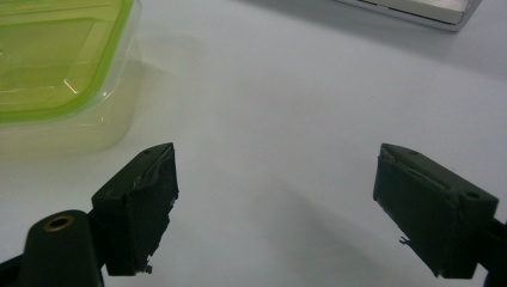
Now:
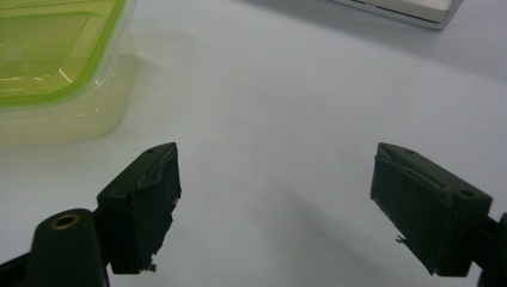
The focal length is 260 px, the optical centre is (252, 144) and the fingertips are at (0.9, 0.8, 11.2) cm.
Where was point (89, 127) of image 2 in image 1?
[95, 138]
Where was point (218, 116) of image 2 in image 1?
[226, 123]
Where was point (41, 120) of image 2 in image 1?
[45, 131]
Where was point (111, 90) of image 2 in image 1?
[117, 98]
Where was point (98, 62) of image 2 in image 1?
[106, 70]
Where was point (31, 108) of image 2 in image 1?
[36, 122]
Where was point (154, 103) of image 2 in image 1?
[162, 111]
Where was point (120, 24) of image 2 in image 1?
[126, 30]
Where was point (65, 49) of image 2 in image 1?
[68, 57]
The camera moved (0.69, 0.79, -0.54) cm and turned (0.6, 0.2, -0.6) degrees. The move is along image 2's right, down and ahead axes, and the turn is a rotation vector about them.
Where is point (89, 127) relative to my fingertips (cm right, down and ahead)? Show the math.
In image 1: (95, 138)
Lens distortion: small
Corrected for the turn = (95, 138) rotated by (-0.6, -0.2, 0.6) degrees = (94, 139)
Parallax in y = 139 − 127 = 12 px
Pixels from centre = 139 − 144 = -5 px
Depth = (focal length × move down − pixels from centre × move ahead) ÷ parallax = (260 × 0.79 − (-5) × (-0.54)) ÷ 12 = (205.4 − 2.7) ÷ 12 = 202.7 ÷ 12 = 16.9 cm
Right of the camera = (x − centre x) × depth ÷ focal length = (89 − 252) × 16.9 ÷ 260 = -10.6 cm
Down from the camera = (y − centre y) × depth ÷ focal length = (127 − 144) × 16.9 ÷ 260 = -1.1 cm
From the fingertips = (right, down, depth) − fingertips = (-10.6, -1.1, 16.9) − (0.9, 0.8, 11.2) = (-11.5, -1.9, 5.7) cm
Between the fingers? no
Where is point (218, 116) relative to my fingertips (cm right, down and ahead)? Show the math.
In image 1: (226, 123)
Lens distortion: small
Corrected for the turn = (226, 123) rotated by (-0.6, -0.2, 0.6) degrees = (225, 125)
Parallax in y = 125 − 116 = 9 px, too small to triangulate
Depth by eye ≈ 17.3 cm
Right of the camera = (x − centre x) × depth ÷ focal length = (218 − 252) × 17.3 ÷ 260 = -2.3 cm
Down from the camera = (y − centre y) × depth ÷ focal length = (116 − 144) × 17.3 ÷ 260 = -1.9 cm
From the fingertips = (right, down, depth) − fingertips = (-2.3, -1.9, 17.3) − (0.9, 0.8, 11.2) = (-3.2, -2.7, 6.1) cm
Between the fingers? no
